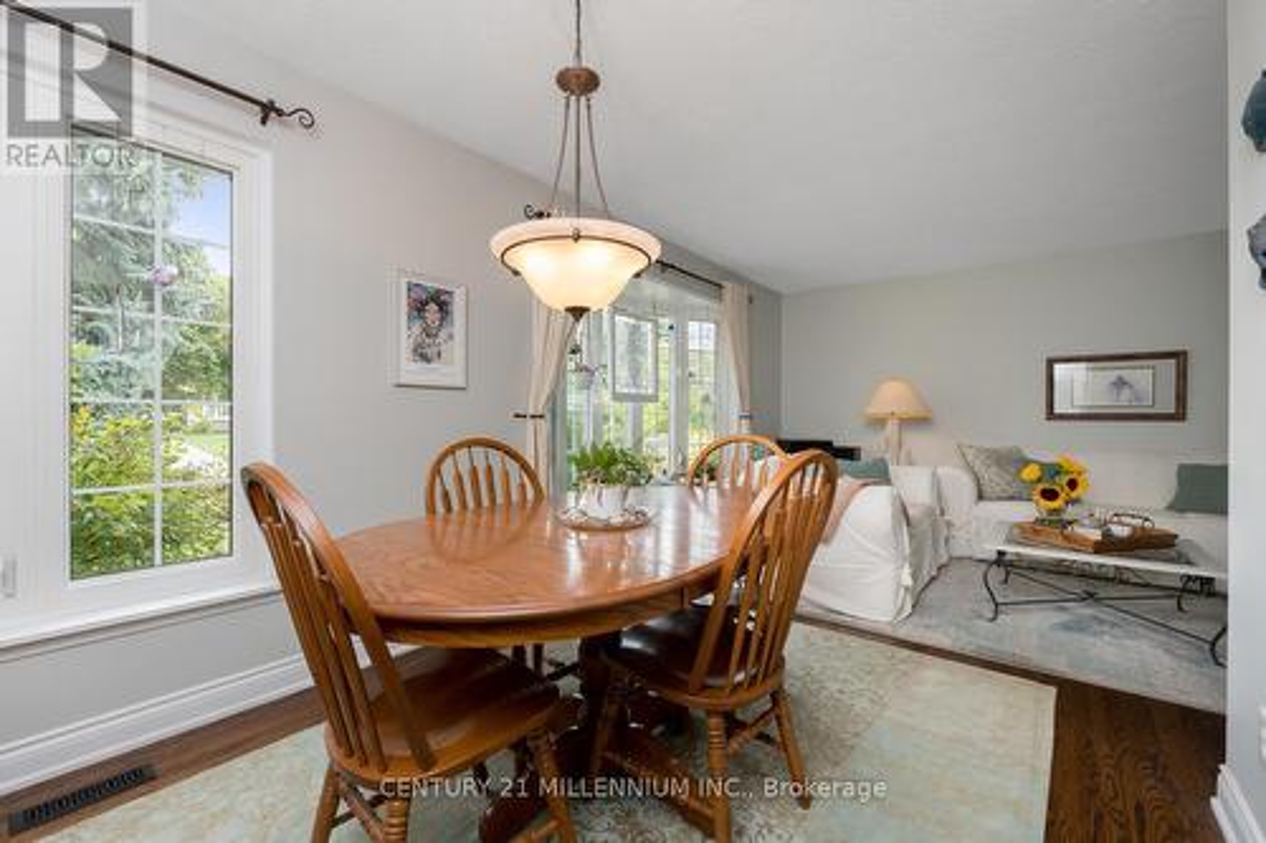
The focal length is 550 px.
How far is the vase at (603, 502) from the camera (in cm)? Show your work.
Endpoints: (576, 502), (627, 502)
Physical span ≈ 16.1 cm
Span in pixels = 627 - 576 = 51 px
Depth = focal length * physical span / span in pixels = 550 * 16.1 / 51 = 173.6 cm
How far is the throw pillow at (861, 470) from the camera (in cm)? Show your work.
Endpoints: (839, 470), (889, 470)
Physical span ≈ 36.7 cm
Span in pixels = 889 - 839 = 50 px
Depth = focal length * physical span / span in pixels = 550 * 36.7 / 50 = 403.7 cm
